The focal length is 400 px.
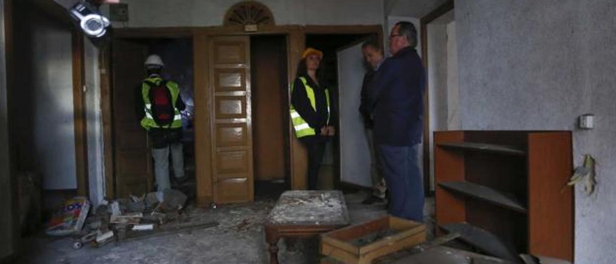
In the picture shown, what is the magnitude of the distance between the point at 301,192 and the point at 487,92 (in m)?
1.42

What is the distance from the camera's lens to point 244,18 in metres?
4.48

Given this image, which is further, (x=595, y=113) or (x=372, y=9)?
(x=372, y=9)

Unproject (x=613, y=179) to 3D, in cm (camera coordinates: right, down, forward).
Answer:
(137, 21, 179)

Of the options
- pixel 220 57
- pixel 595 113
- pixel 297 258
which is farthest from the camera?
pixel 220 57

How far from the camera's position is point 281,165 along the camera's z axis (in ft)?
19.5

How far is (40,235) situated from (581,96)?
397cm

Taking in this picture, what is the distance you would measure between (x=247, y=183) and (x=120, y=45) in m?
2.09

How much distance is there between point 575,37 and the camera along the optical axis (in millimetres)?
1952

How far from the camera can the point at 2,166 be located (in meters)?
2.58

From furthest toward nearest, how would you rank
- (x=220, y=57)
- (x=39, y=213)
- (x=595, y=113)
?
(x=220, y=57), (x=39, y=213), (x=595, y=113)

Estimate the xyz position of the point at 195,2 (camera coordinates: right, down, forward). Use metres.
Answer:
(-1.25, -1.44, 4.47)

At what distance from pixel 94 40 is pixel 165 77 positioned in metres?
2.64

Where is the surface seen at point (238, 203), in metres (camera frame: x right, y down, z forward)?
(-0.78, 0.79, 4.45)

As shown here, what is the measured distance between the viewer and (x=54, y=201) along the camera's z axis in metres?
4.29

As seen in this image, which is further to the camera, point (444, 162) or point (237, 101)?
point (237, 101)

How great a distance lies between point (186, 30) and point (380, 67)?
2615mm

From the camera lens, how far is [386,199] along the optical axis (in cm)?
418

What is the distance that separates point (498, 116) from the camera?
253 centimetres

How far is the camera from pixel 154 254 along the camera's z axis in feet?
9.15

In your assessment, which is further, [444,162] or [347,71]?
[347,71]

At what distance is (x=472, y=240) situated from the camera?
2455 millimetres

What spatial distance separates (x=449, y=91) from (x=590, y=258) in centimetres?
263
